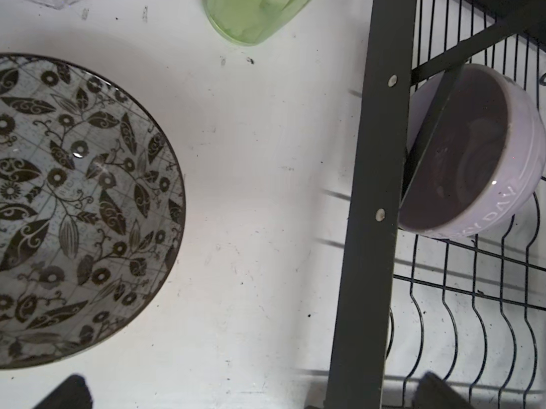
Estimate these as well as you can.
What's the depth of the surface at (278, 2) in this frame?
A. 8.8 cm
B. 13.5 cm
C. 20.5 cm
C. 20.5 cm
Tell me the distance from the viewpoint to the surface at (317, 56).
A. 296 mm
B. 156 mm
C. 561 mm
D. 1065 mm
A. 296 mm
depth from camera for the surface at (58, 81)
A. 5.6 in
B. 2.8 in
A. 5.6 in
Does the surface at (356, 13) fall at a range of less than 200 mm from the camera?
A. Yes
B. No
B. No
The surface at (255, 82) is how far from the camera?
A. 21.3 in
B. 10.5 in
B. 10.5 in
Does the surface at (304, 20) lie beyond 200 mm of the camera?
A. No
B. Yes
B. Yes
